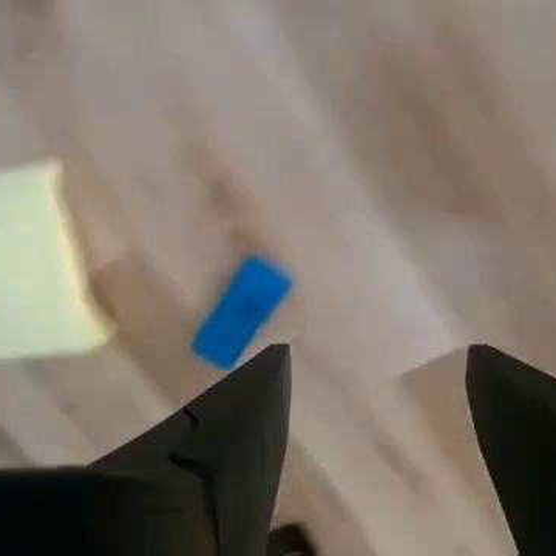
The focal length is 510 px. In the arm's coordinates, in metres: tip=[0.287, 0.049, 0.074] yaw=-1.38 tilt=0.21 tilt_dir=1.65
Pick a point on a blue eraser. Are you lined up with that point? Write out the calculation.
Blue eraser: at (258, 288)
Going straight down, the gripper lands at: (414, 258)
Error right in the picture ≈ -0.060 m
Error up in the picture ≈ -0.015 m
Picture right, in the arm's axes = (cos(yaw), sin(yaw)) = (cos(-1.38), sin(-1.38)) = (0.190, -0.982)
Picture up, in the arm's axes = (-sin(yaw), cos(yaw)) = (0.982, 0.190)
Move = error right × picture right + error up × picture up = -0.060 × (0.190, -0.982) + (-0.015) × (0.982, 0.190) = (-0.026, 0.056) m
New position = tip + move = (0.287, 0.049) + (-0.026, 0.056) = (0.261, 0.105) m
Length of the move = √((-0.026)² + 0.056²) = 0.062 m
Lined up (within 0.02 m)? 0.062 ≥ 0.02, so no
